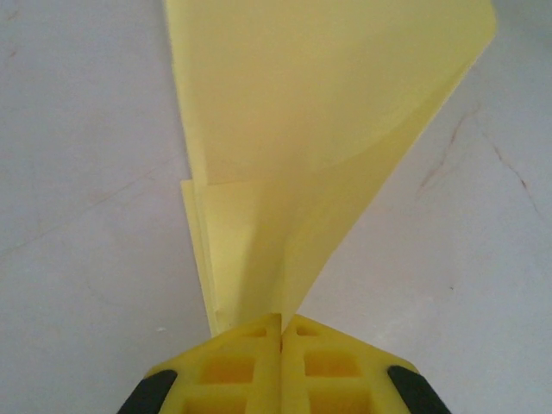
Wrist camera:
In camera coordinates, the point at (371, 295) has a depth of 11.3 centimetres.
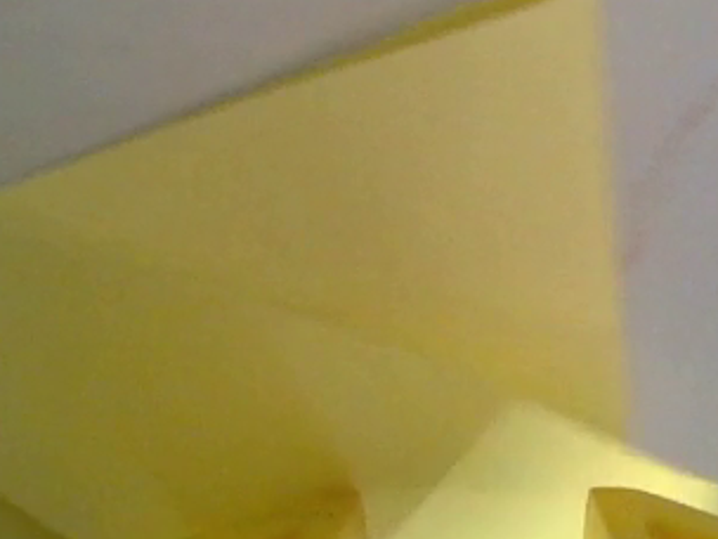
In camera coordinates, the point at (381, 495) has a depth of 10.8 centimetres.
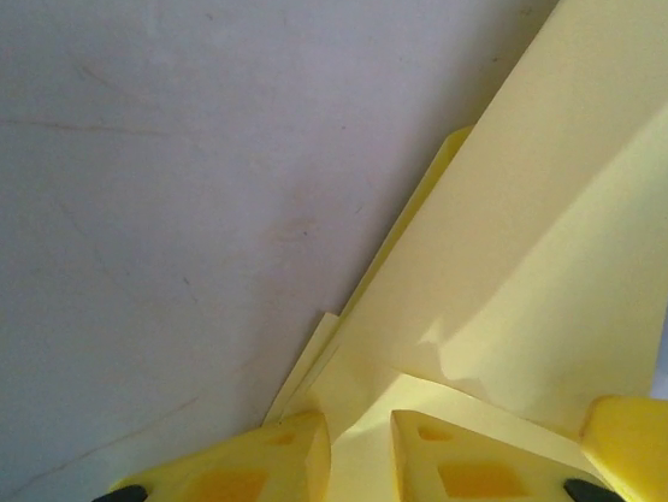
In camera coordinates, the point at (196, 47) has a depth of 6.2 centimetres.
